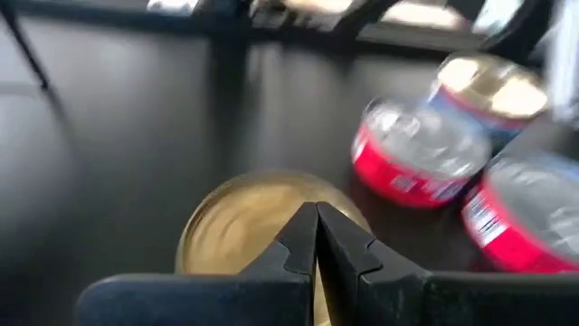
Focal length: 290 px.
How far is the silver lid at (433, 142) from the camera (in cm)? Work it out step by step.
Real size ≈ 8.4 cm
Opposite edges: (367, 110), (481, 166)
Size in the image = √((481 - 367)² + (166 - 110)²) = 127 px
Distance = focal length · real size / size in the image = 290 · 8.4 / 127 = 19.2 cm
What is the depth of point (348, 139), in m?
0.237
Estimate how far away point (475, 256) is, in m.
0.177
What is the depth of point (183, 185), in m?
0.186
